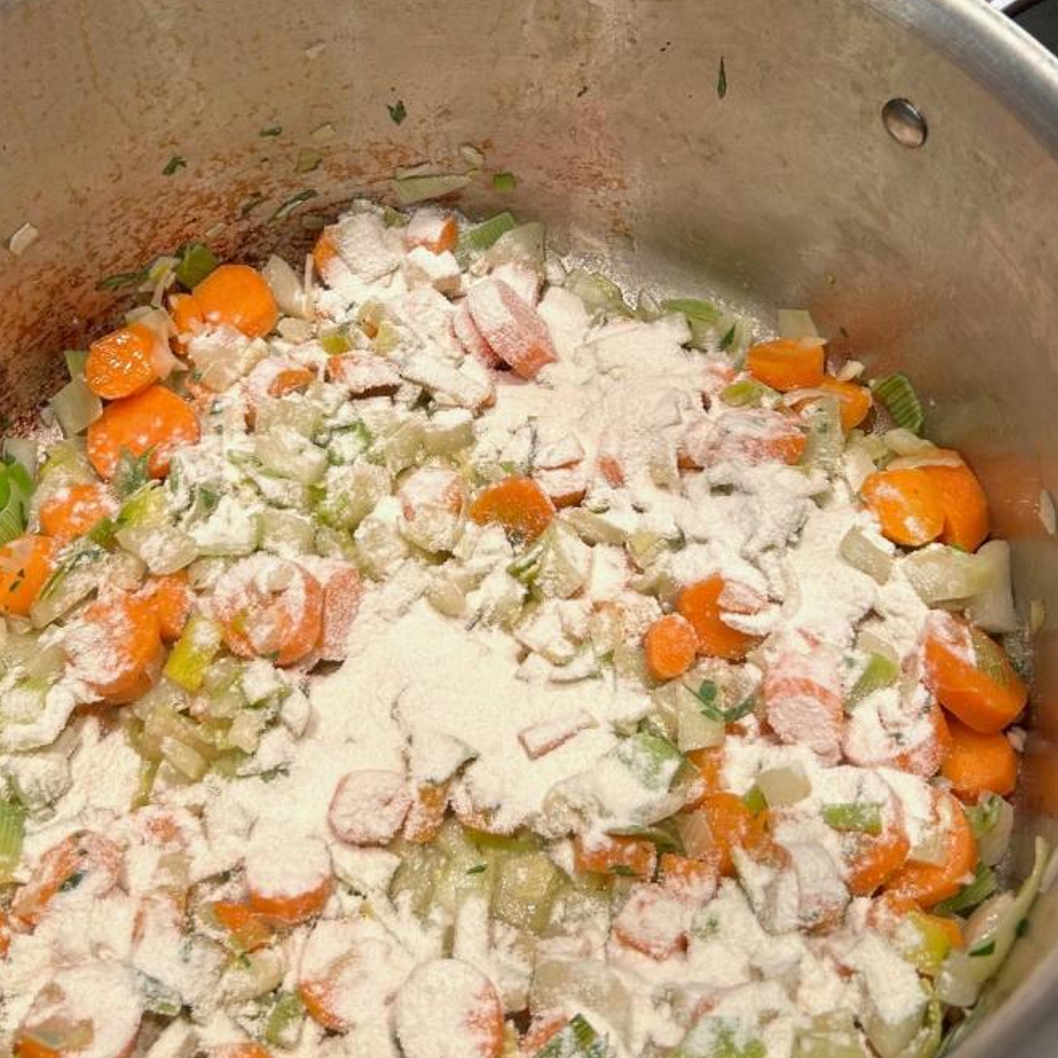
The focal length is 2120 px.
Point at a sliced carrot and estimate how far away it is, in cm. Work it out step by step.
Pixel: (972, 675)
Endpoints: (928, 618), (1007, 724)
Size in the image = √((1007 − 928)² + (724 − 618)²) = 132 px
Actual size ≈ 2.9 cm
Distance = focal length × actual size ÷ size in the image = 2120 × 2.9 ÷ 132 = 46.6 cm
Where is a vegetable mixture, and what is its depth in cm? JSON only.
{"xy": [443, 748], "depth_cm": 45.7}
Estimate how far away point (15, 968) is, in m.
0.442
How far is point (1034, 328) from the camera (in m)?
0.464
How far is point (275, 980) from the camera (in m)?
0.444
